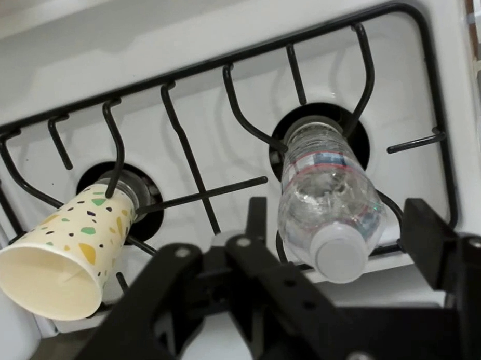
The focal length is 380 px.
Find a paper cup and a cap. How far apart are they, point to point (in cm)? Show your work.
Paper cup: at (52, 269), depth ≈ 33.7 cm
Cap: at (338, 247), depth ≈ 18.8 cm
Difference in the image plane ≈ 22.9 cm
Depth difference = 33.7 - 18.8 = 14.9 cm
Distance = √(difference in the image plane² + depth difference²) = √(22.9² + 14.9²) = 27.3 cm
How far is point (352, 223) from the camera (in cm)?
19.5
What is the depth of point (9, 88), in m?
0.376
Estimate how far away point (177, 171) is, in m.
0.402
